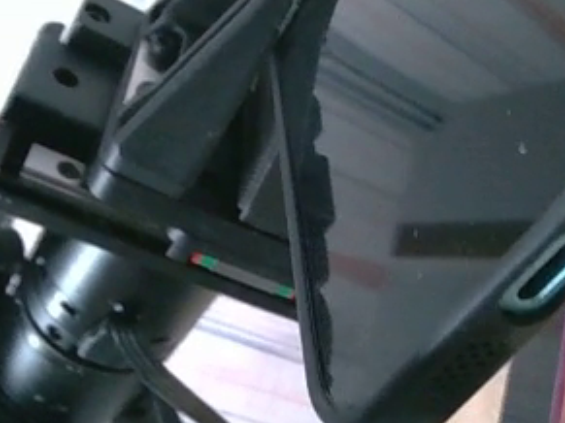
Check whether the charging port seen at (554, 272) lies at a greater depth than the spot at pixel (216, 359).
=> No.
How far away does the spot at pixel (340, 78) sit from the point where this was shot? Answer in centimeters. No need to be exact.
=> About 13 centimeters.
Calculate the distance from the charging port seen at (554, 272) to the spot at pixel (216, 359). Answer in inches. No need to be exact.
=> About 29 inches.
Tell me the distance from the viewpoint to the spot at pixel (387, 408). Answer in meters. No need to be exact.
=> About 0.09 meters.
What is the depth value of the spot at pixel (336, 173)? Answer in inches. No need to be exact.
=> About 5 inches.
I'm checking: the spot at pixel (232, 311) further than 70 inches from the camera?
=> No.
